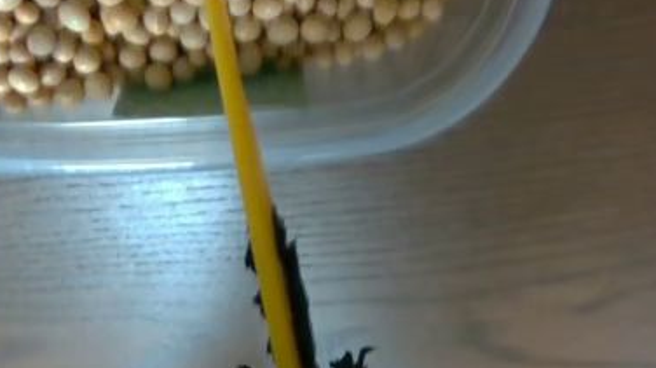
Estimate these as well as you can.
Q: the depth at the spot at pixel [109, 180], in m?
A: 0.219m.
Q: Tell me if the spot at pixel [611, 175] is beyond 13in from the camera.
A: Nope.
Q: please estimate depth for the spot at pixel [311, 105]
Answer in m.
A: 0.138m.
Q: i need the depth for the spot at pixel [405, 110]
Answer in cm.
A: 13.3cm.
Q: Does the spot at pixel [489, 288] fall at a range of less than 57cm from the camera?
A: Yep.
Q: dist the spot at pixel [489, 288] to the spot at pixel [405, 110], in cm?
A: 15.8cm.
